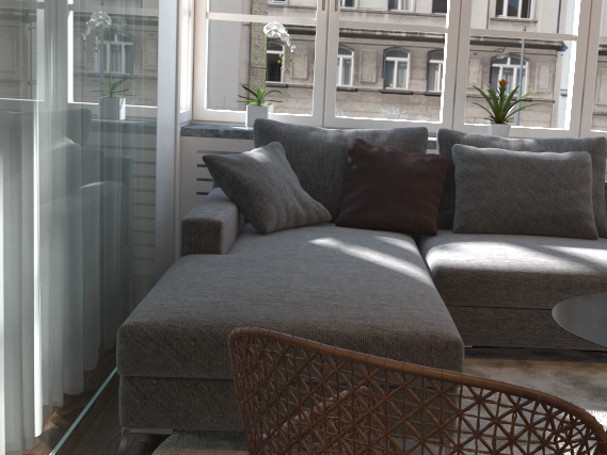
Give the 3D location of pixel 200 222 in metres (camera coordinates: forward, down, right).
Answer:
(3.53, -0.02, -0.38)

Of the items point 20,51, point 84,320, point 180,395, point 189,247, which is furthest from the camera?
point 189,247

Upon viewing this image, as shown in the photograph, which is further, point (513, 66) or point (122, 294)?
point (513, 66)

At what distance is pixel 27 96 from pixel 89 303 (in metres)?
0.90

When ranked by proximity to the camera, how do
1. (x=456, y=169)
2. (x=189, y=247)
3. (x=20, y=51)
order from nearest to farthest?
(x=20, y=51), (x=189, y=247), (x=456, y=169)

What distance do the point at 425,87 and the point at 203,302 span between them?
57.2 meters

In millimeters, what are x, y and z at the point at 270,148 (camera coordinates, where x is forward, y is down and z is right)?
(4272, -354, -146)

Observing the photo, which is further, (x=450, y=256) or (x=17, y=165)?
(x=450, y=256)

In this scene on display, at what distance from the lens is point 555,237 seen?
13.7 feet

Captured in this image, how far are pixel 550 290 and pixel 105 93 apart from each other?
5.85 feet

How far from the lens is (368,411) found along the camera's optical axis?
1.38m

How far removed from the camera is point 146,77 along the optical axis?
383 cm

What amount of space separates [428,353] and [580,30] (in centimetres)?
289

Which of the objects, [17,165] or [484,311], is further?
[484,311]

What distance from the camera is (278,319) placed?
8.82ft

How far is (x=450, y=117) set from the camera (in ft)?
16.3

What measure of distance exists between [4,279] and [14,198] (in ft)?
0.65

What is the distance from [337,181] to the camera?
4.33m

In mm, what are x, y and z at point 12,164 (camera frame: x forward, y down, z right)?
(2304, -149, -685)

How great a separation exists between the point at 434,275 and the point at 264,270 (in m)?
0.73

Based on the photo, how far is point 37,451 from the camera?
8.56 feet

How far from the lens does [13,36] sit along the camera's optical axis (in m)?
2.27

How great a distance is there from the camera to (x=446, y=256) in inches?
147
